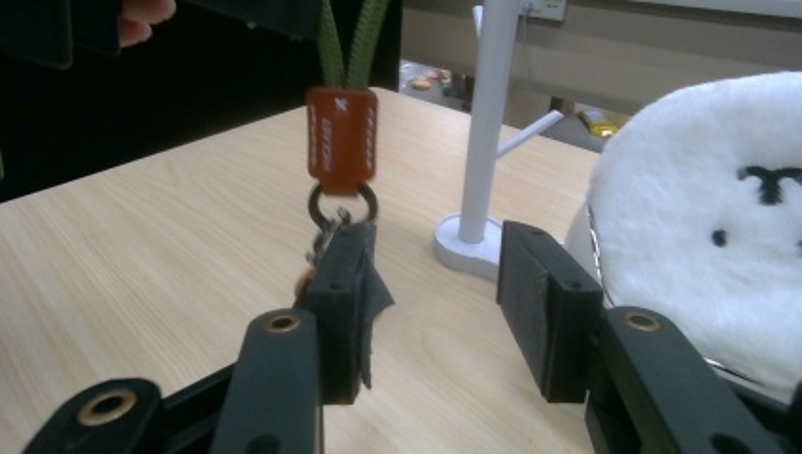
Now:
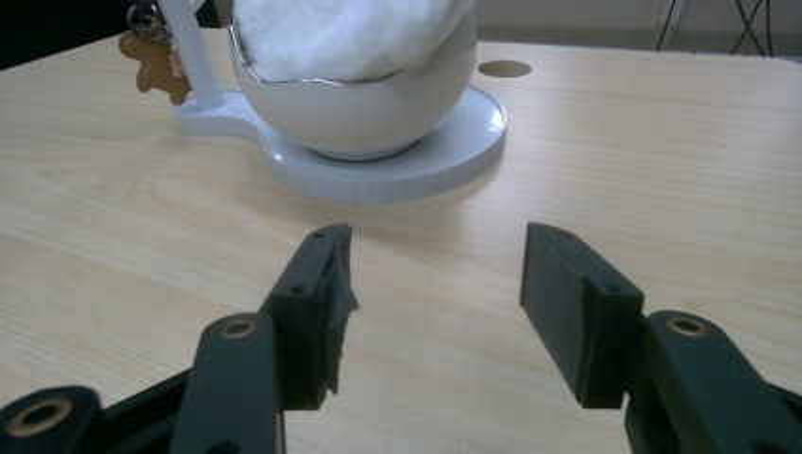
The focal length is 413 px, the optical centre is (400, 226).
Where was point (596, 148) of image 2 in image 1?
out of view
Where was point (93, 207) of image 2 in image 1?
[372, 349]
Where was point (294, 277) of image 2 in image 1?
on the gripper
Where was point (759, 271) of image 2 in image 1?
out of view
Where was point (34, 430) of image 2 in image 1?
on the gripper
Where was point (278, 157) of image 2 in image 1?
hidden
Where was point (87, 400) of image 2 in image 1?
on the gripper
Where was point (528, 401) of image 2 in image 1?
out of view
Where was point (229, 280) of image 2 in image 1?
out of view
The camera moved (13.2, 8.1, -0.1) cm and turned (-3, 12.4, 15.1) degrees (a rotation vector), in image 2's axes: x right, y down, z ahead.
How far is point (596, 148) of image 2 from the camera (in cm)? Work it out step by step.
In image 1: out of view, so can't triangulate
Depth by eye ≈ 26.6 cm
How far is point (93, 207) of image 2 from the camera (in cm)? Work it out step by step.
In image 1: (372, 349)
Lens distortion: small
With the camera's turn undone = (372, 349) rotated by (3, -12.4, -15.1) degrees = (313, 344)
Disparity in x = 313 - 93 = 220 px
Pixels from centre = 313 - 400 = -87 px
Depth = (focal length · move right - pixels from centre · move ahead) / disparity = (413 · 13.2 - (-87) · (-0.1)) / 220 = (5451.6 - 8.7) / 220 = 5442.9 / 220 = 24.7 cm
